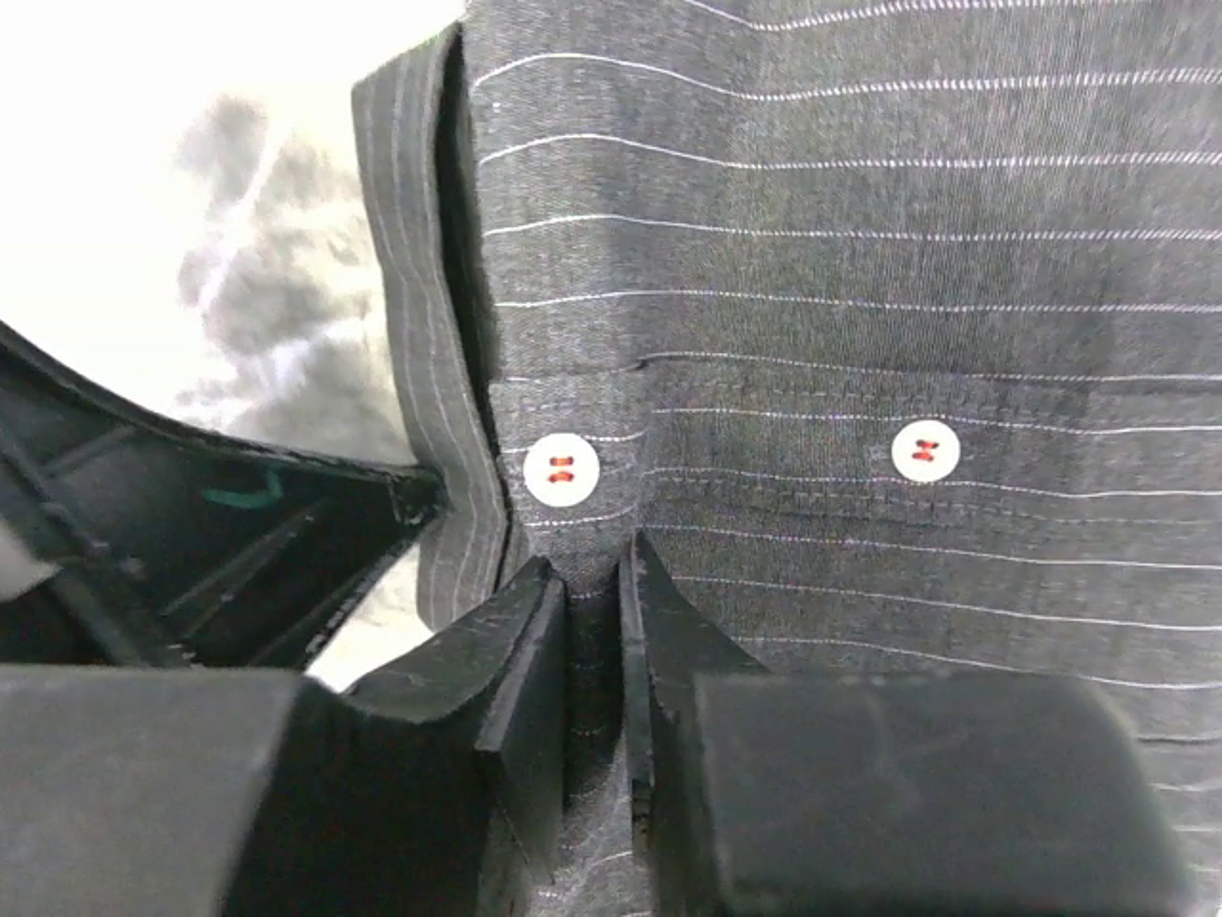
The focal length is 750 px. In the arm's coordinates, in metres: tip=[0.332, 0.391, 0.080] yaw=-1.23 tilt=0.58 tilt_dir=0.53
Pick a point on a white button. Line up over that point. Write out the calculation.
White button: pixel (560, 467)
Where the gripper would land: (599, 547)
Error right in the picture ≈ -0.004 m
Error up in the picture ≈ 0.022 m
Picture right, in the arm's axes = (cos(yaw), sin(yaw)) = (cos(-1.23), sin(-1.23)) = (0.334, -0.942)
Picture up, in the arm's axes = (-sin(yaw), cos(yaw)) = (0.942, 0.334)
Move = error right * picture right + error up * picture up = -0.004 * (0.334, -0.942) + 0.022 * (0.942, 0.334) = (0.019, 0.011) m
Target = tip + move = (0.332, 0.391) + (0.019, 0.011) = (0.351, 0.402) m
Length of the move = sqrt(0.019^2 + 0.011^2) = 0.022 m
Lined up to begin with (within 0.02 m)? 0.022 >= 0.02, so no
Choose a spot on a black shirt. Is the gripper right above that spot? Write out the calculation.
Black shirt: pixel (860, 230)
Where the gripper would land: (599, 547)
Error right in the picture ≈ 0.049 m
Error up in the picture ≈ 0.060 m
Picture right, in the arm's axes = (cos(yaw), sin(yaw)) = (cos(-1.23), sin(-1.23)) = (0.334, -0.942)
Picture up, in the arm's axes = (-sin(yaw), cos(yaw)) = (0.942, 0.334)
Move = error right * picture right + error up * picture up = 0.049 * (0.334, -0.942) + 0.060 * (0.942, 0.334) = (0.073, -0.026) m
Target = tip + move = (0.332, 0.391) + (0.073, -0.026) = (0.405, 0.365) m
Length of the move = sqrt(0.073^2 + (-0.026)^2) = 0.077 m
Lined up (within 0.02 m)? 0.077 >= 0.02, so no
